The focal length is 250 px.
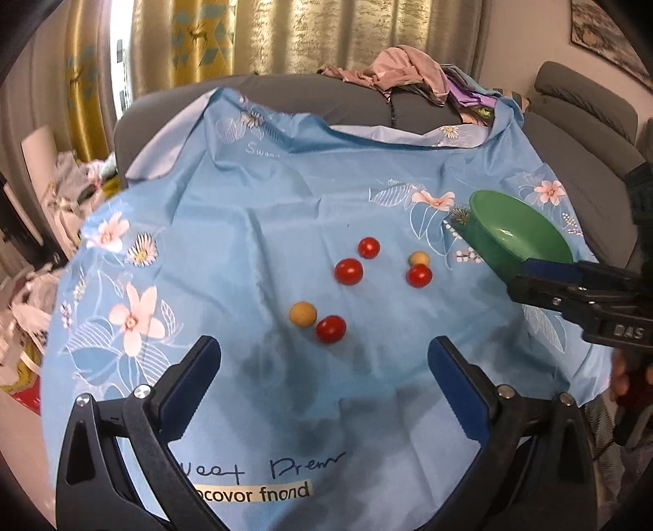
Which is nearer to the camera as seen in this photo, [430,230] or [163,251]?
[163,251]

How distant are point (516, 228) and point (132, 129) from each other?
0.86m

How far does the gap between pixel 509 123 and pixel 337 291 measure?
860mm

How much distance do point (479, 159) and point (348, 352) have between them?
736 mm

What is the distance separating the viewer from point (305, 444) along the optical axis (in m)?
0.15

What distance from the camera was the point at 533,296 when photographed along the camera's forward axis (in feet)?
0.38

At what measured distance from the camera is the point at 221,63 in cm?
66.0

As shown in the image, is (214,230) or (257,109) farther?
(257,109)

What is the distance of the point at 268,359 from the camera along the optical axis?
0.612 ft

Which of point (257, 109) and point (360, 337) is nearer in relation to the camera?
point (360, 337)

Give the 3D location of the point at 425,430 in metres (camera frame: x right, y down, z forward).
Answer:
(0.078, 0.130, 0.157)

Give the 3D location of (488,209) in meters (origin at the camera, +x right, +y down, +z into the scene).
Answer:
(0.283, -0.101, 0.364)

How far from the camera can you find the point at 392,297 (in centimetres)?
27.4

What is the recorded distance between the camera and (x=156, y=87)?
1.923ft

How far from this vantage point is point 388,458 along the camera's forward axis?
143 millimetres

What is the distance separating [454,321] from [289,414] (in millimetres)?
199

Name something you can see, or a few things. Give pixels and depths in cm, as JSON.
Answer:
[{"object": "blue floral cloth", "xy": [265, 196], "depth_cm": 35.2}, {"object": "green bowl", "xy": [518, 237], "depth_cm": 36.2}, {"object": "grey sofa", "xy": [310, 94], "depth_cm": 52.2}]

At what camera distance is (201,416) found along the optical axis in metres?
0.16
